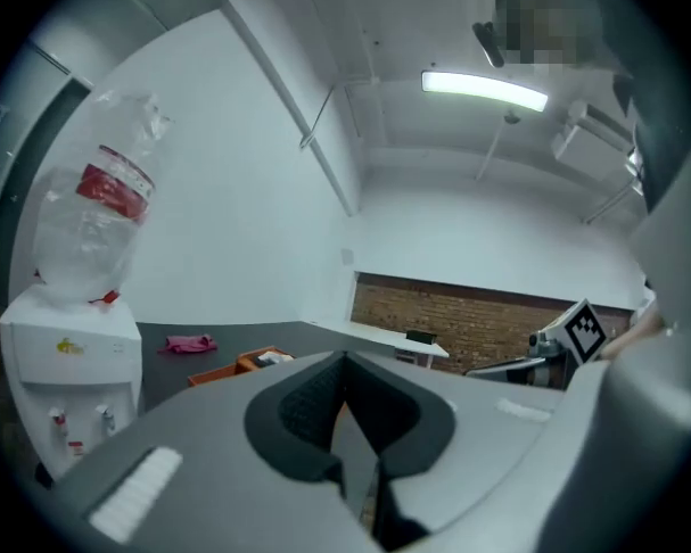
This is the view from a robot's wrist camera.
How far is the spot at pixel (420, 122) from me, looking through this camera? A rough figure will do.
about 147 cm
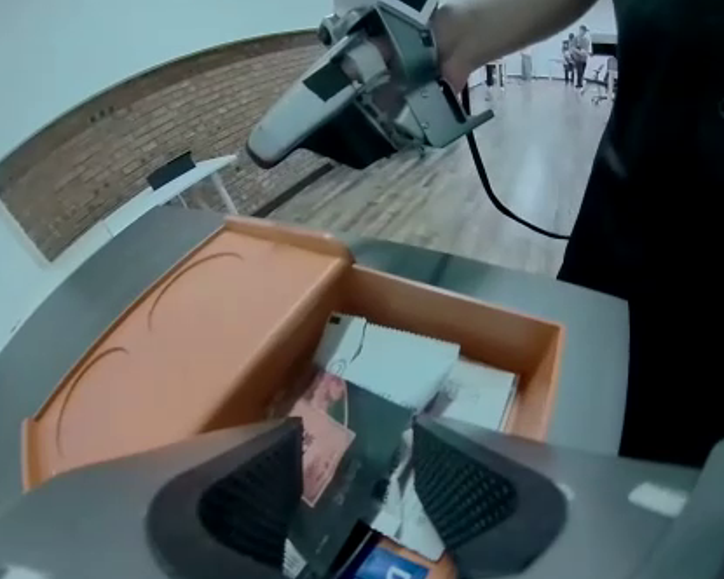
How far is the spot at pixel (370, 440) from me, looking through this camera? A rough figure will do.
about 11 cm
